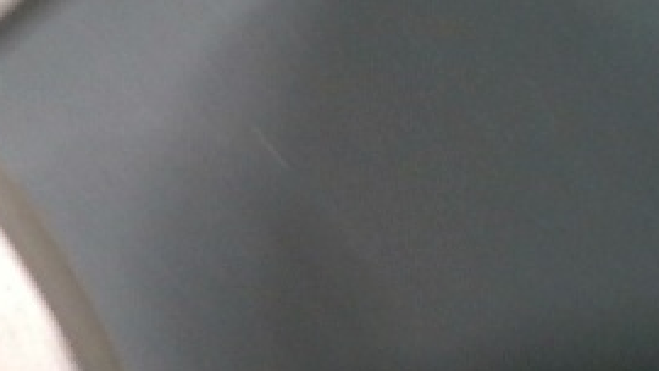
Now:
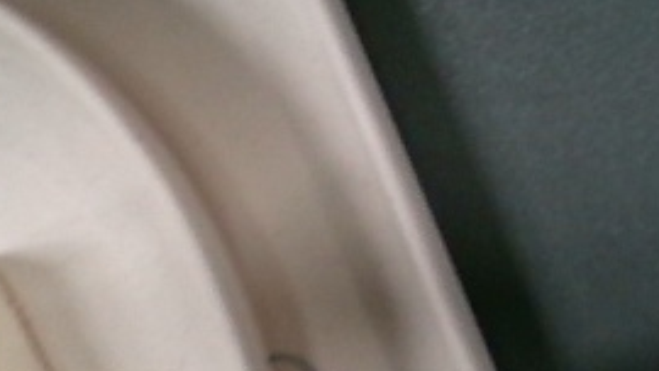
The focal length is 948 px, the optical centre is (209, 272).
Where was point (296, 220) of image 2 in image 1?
out of view
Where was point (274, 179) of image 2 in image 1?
out of view
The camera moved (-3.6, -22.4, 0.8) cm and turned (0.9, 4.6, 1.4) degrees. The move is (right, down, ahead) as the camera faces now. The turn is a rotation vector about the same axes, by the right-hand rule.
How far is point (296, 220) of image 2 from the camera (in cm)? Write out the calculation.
In image 1: out of view, so can't triangulate
Estimated depth ≈ 18.2 cm
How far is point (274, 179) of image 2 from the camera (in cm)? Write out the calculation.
In image 1: out of view, so can't triangulate
Estimated depth ≈ 18.3 cm
